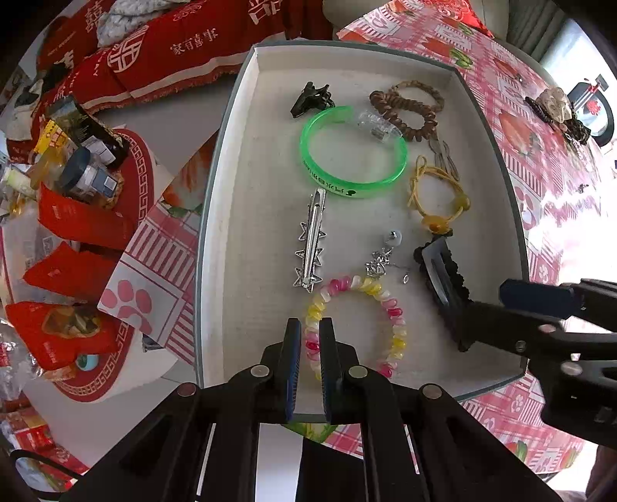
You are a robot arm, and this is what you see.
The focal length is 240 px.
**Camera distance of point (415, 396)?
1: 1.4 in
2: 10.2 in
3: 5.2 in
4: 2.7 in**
4

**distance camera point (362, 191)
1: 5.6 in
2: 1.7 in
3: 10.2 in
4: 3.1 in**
1

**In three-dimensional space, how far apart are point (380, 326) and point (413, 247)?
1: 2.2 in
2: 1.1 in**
1

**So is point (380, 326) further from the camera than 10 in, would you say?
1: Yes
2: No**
2

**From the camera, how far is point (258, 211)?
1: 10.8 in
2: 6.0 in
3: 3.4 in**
2

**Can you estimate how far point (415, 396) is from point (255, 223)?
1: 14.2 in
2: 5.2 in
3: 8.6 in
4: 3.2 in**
2

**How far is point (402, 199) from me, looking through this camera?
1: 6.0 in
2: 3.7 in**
1

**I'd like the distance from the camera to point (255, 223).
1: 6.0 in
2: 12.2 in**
1

